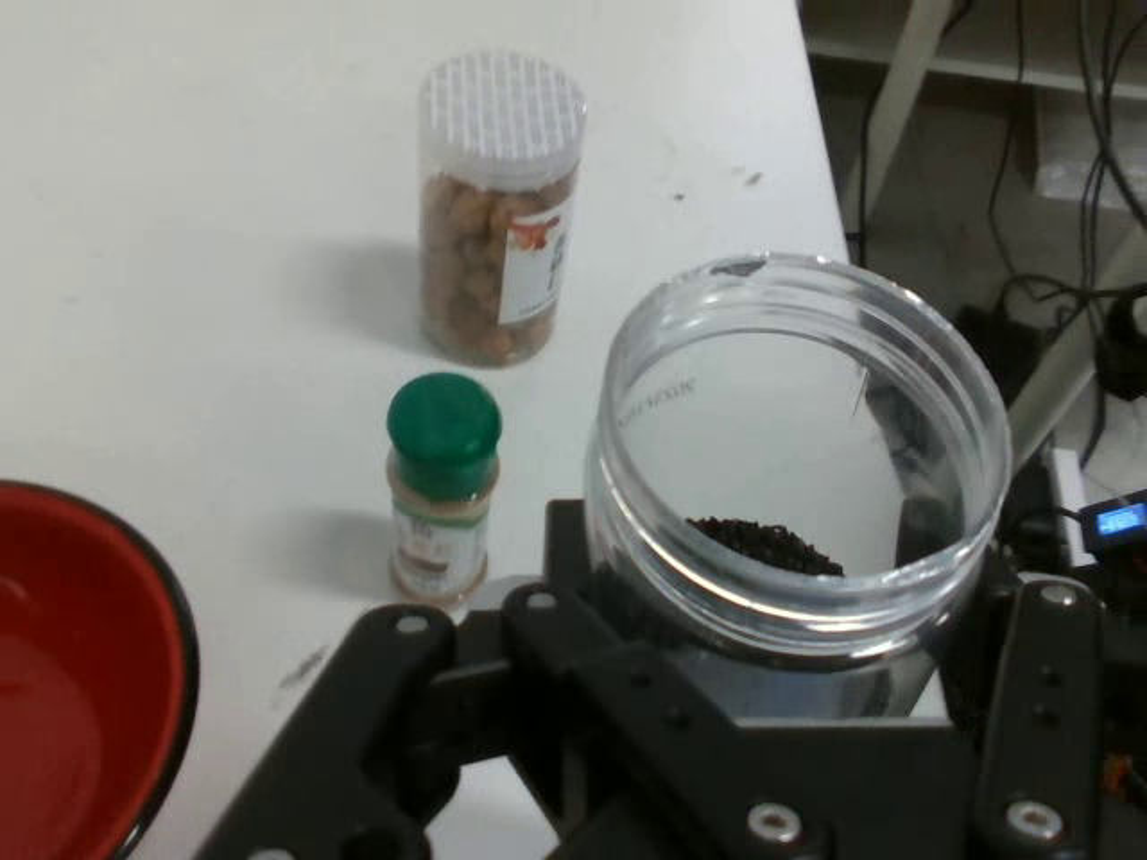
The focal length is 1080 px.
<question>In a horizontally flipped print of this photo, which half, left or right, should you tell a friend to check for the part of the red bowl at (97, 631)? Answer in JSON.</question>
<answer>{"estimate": "right"}</answer>
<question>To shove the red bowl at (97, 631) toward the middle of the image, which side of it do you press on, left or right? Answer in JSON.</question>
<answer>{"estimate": "left"}</answer>
